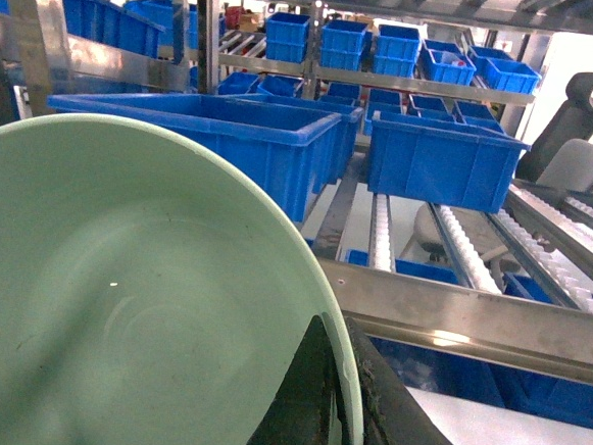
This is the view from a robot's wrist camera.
From the viewpoint of this photo, the spot at (65, 237) is 11.5 centimeters away.
Taking the spot at (130, 328) as the reference, the spot at (445, 290) is farther away by 40.0 centimeters.
The real-world distance between the spot at (227, 169) and the spot at (80, 374) is approximately 9.2 centimeters.
The image puts the spot at (227, 169) at a depth of 6.9 centimeters.
Along the camera's viewing axis, the spot at (329, 253) is 62.9 centimeters out.
